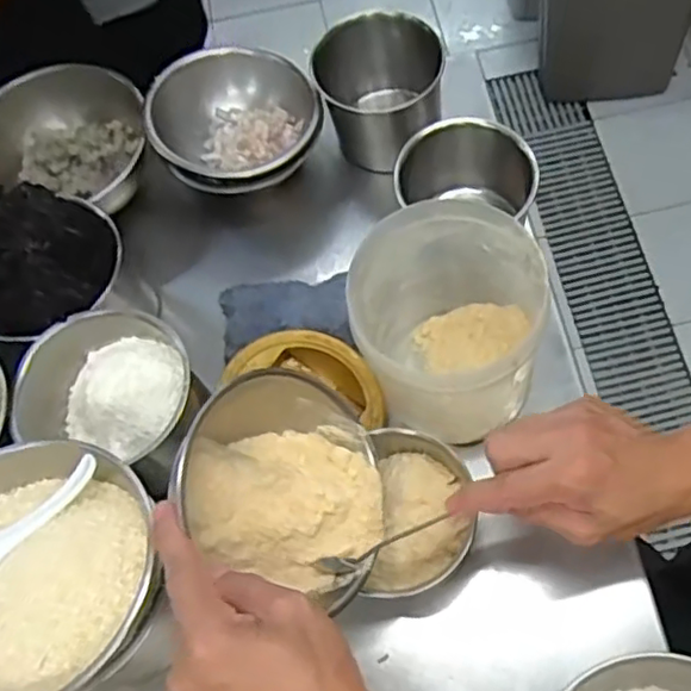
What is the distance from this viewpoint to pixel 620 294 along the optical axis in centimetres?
150.6

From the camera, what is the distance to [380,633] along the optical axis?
54.0 centimetres

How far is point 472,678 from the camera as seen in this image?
0.512 meters

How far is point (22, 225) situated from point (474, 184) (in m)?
0.387

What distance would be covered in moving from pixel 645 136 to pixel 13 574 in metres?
1.634

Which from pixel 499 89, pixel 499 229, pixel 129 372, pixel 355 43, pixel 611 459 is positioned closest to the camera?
pixel 611 459

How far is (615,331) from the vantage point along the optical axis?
1.475m

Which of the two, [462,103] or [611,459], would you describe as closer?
[611,459]

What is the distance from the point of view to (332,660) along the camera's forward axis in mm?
344

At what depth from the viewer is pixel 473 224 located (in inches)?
20.78

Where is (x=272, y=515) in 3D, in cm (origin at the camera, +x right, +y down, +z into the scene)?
(-4.5, 11.1, 45.6)

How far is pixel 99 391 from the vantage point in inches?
23.51

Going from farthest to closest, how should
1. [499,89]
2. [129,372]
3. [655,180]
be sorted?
1. [499,89]
2. [655,180]
3. [129,372]

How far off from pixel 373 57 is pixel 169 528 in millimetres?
532

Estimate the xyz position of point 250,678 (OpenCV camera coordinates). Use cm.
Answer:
(-4.4, 15.7, 32.5)

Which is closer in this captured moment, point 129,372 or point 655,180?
point 129,372

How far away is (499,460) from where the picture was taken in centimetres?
41.3

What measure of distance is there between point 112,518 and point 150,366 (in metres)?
0.156

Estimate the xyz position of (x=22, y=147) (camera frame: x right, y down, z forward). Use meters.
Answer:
(-0.297, -0.181, 0.756)

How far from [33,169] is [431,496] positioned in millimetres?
478

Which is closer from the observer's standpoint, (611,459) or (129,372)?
(611,459)

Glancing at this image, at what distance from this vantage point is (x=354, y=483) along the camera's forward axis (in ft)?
1.600

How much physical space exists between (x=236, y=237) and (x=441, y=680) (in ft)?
1.519
